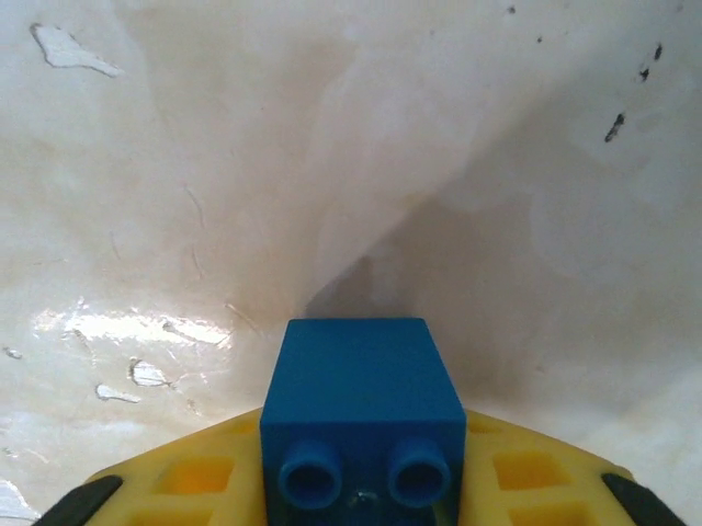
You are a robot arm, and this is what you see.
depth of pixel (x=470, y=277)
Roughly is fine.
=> 4 inches.
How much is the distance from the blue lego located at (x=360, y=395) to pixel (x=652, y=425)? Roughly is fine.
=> 4 inches.
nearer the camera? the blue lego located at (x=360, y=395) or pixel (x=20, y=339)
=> The blue lego located at (x=360, y=395).
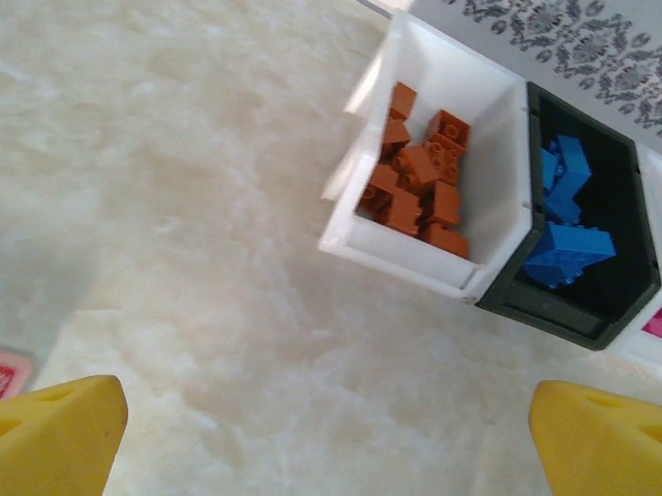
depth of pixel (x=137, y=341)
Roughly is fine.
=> 9 inches.
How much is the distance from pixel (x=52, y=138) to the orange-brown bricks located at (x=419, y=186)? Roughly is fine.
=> 10 inches.
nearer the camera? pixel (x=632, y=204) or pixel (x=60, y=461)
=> Pixel (x=60, y=461).
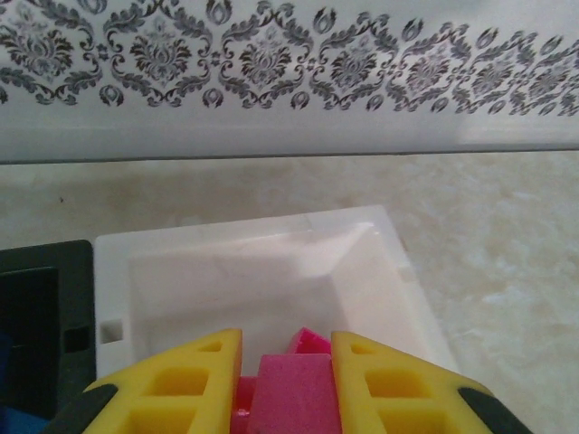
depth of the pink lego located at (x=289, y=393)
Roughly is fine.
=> 3 inches.
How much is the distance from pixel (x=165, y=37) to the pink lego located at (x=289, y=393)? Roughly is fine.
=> 7 inches.
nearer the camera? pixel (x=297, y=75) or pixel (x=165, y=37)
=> Pixel (x=165, y=37).
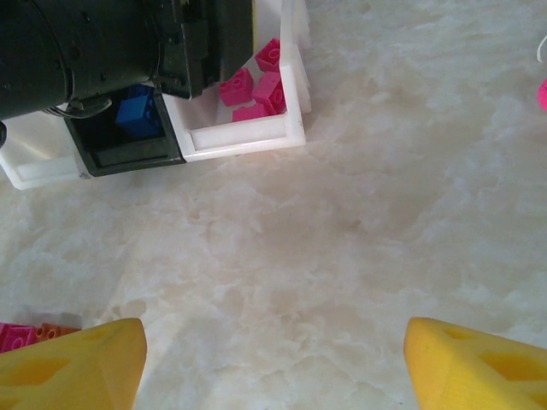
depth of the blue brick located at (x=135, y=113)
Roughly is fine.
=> 15 inches.
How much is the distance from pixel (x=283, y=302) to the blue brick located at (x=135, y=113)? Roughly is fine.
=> 10 inches.
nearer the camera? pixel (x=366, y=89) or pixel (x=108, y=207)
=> Pixel (x=366, y=89).
